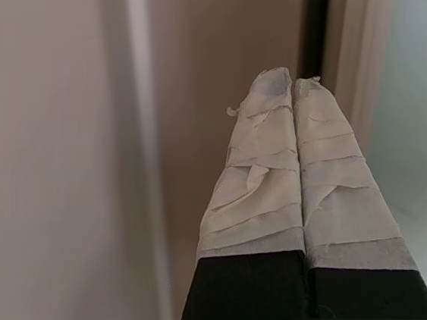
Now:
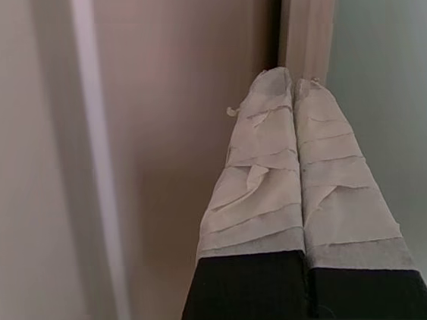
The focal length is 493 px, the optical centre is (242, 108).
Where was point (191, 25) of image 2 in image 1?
[245, 39]
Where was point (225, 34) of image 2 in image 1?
[275, 46]
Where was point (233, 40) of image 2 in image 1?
[282, 51]
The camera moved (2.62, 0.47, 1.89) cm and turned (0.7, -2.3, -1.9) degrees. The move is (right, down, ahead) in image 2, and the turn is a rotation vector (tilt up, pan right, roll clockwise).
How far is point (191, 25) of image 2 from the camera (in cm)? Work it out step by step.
Same point in image 1: (245, 39)
Lens distortion: small
Corrected for the turn = (245, 39) rotated by (-0.7, 2.3, 1.9) degrees = (267, 46)
Parallax in x = 267 − 191 = 76 px
Pixels from centre = 267 − 242 = 25 px
Depth = (focal length × move right − pixels from centre × move ahead) ÷ parallax = (493 × 2.62 − 25 × 1.89) ÷ 76 = (1291.66 − 47.25) ÷ 76 = 1244.41 ÷ 76 = 16.4 cm
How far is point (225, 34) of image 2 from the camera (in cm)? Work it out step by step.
Same point in image 1: (275, 46)
Lens distortion: small
Corrected for the turn = (275, 46) rotated by (-0.7, 2.3, 1.9) degrees = (297, 53)
Parallax in x = 297 − 225 = 72 px
Pixels from centre = 297 − 242 = 55 px
Depth = (focal length × move right − pixels from centre × move ahead) ÷ parallax = (493 × 2.62 − 55 × 1.89) ÷ 72 = (1291.66 − 103.95) ÷ 72 = 1187.71 ÷ 72 = 16.5 cm
